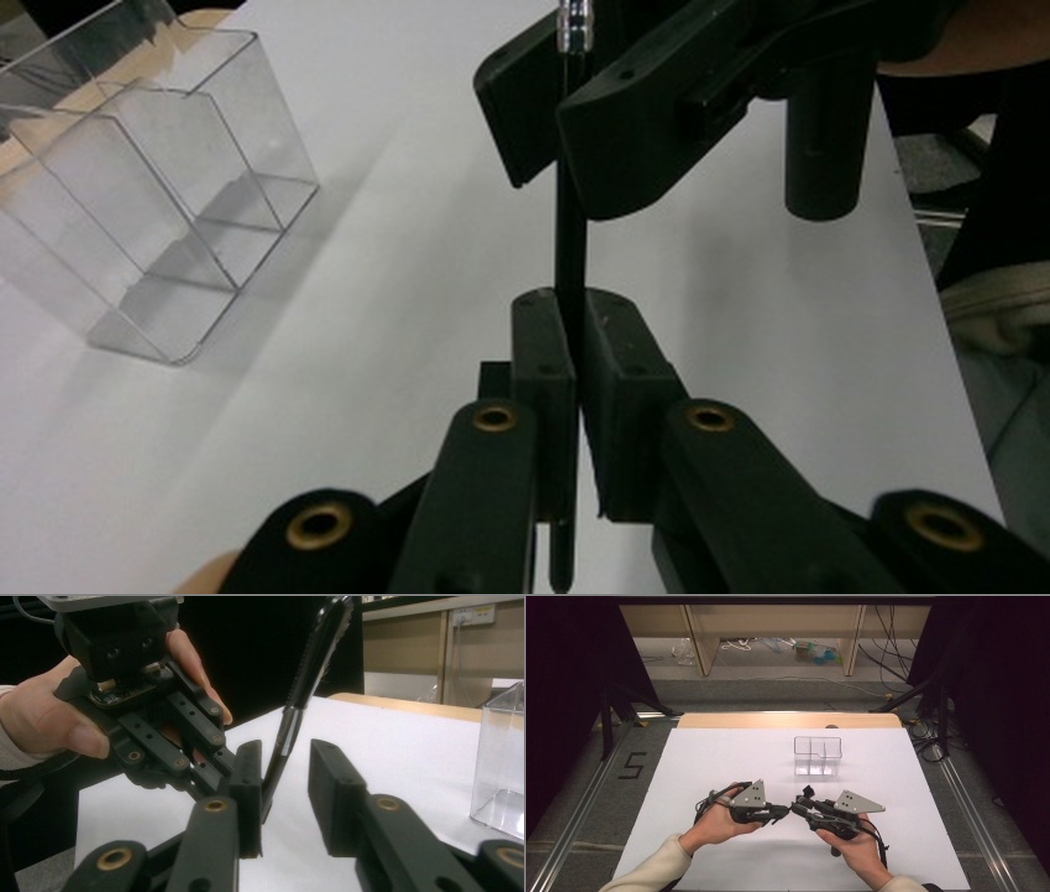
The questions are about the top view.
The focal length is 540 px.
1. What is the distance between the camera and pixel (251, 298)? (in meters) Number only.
0.26
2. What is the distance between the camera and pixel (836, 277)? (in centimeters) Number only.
25
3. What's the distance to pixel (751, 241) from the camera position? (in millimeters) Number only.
262
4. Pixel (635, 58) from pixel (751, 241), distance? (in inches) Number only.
8
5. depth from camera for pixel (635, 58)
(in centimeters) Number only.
7
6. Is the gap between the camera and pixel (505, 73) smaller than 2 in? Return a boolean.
false
